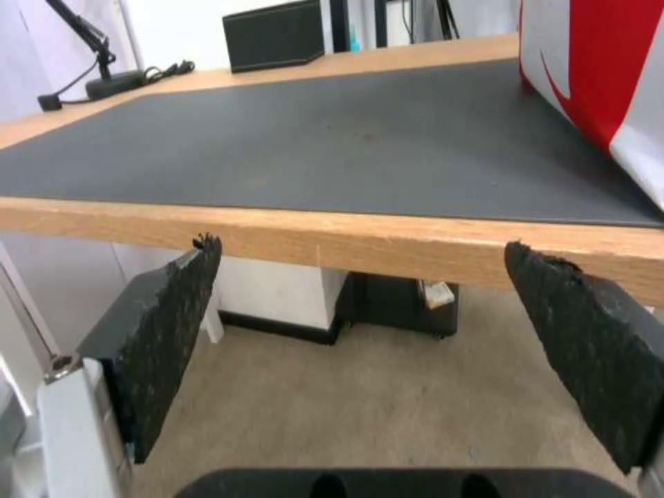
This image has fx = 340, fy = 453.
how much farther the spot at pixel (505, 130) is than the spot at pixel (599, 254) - 0.117 m
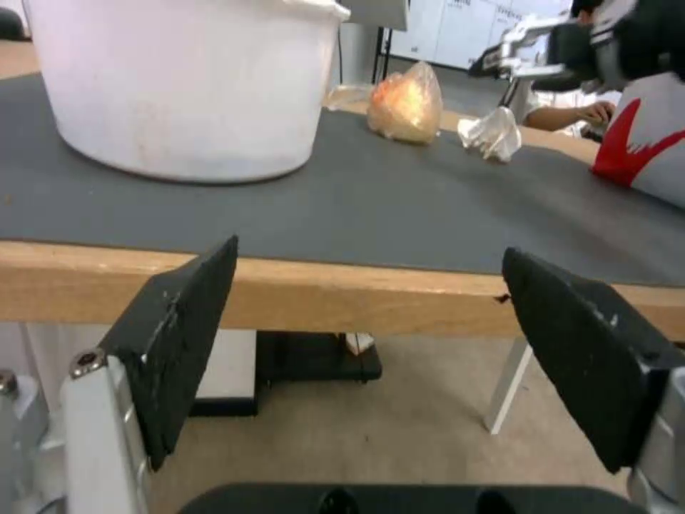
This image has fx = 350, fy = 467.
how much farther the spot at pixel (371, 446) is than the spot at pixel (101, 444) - 1.000 m
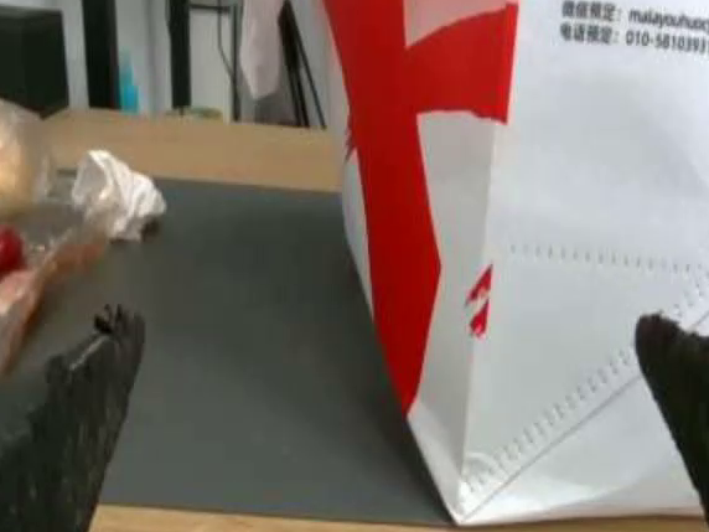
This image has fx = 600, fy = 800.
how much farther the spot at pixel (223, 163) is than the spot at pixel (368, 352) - 0.311 m
